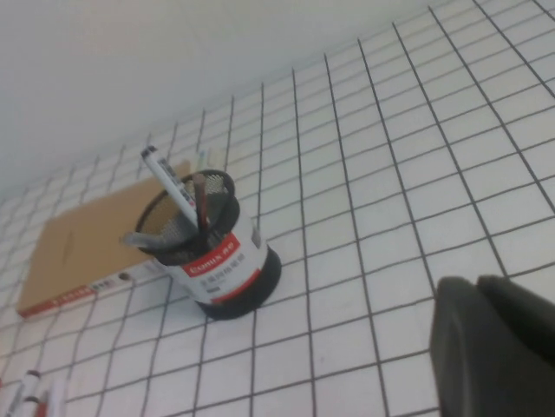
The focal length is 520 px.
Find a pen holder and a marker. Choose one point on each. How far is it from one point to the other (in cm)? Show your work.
Pen holder: pixel (226, 267), depth ≈ 40.4 cm
Marker: pixel (154, 161), depth ≈ 42.6 cm
Offset across the image ≈ 10.3 cm
Depth offset = 42.6 − 40.4 = 2.2 cm
Total distance = √(offset across the image² + depth offset²) = √(10.3² + 2.2²) = 10.5 cm
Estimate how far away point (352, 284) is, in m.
0.41
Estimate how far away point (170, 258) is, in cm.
39.3
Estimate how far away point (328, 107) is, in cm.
61.7
